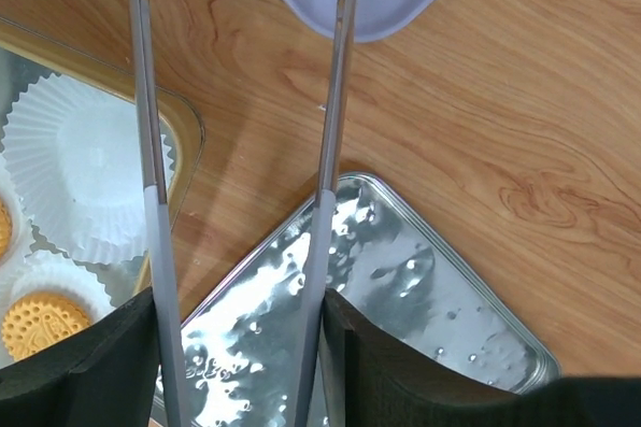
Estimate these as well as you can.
After a horizontal flip of this frame, like a selfie preview, where would the white paper cup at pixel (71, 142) appear: right or left?
=> Right
If the robot was trying to centre the white paper cup, did its aim overshoot to the left?
=> No
